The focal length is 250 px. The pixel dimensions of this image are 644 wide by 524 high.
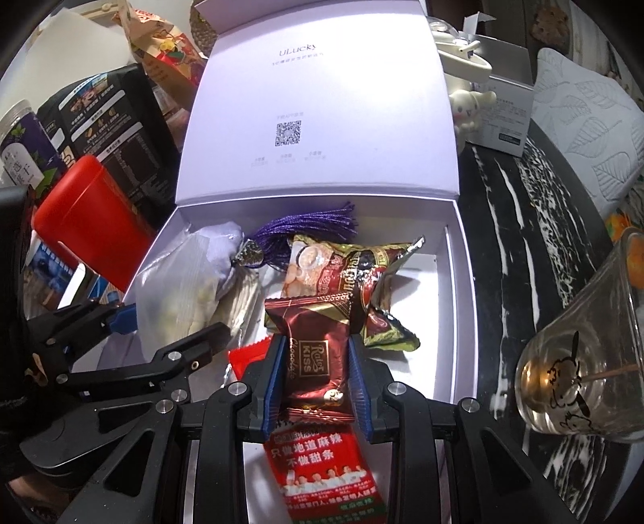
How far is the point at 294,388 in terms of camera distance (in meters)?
0.105

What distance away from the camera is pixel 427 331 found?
0.142 metres

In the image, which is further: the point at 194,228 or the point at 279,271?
the point at 194,228

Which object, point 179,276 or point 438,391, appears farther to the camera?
point 179,276

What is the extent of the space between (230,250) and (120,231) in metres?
0.143

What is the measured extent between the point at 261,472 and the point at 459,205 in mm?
264

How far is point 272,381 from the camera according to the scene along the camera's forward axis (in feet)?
0.272

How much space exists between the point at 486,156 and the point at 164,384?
1.227 feet

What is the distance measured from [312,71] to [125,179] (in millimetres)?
235

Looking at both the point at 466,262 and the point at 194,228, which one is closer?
the point at 466,262

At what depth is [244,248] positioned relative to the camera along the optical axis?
156 mm

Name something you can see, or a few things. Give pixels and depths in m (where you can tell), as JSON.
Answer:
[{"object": "red snack packet", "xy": [322, 468], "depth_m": 0.100}, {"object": "dark red chocolate packet", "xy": [310, 318], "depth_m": 0.117}, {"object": "glass cup", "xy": [583, 363]}, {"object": "black marble table", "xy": [523, 202], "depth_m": 0.184}, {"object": "small figurine", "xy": [471, 104], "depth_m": 0.150}, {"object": "white carton", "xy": [503, 100]}]

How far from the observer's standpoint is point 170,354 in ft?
0.327

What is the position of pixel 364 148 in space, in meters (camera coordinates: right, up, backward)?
(0.029, 0.079, -0.138)

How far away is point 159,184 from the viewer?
0.243 metres

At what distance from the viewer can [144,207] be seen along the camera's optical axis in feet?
0.800

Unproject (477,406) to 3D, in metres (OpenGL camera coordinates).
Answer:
(0.053, -0.044, -0.061)

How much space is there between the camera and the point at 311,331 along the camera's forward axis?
0.115 m
